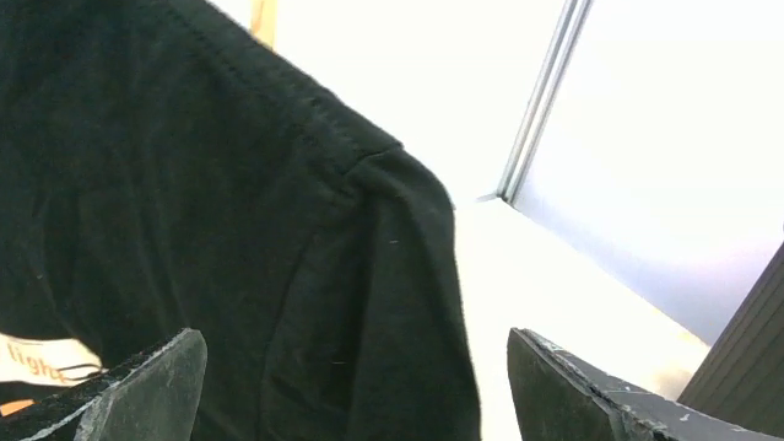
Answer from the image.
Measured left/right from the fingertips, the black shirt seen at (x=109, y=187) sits 8 cm to the left.
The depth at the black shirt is 18 cm.
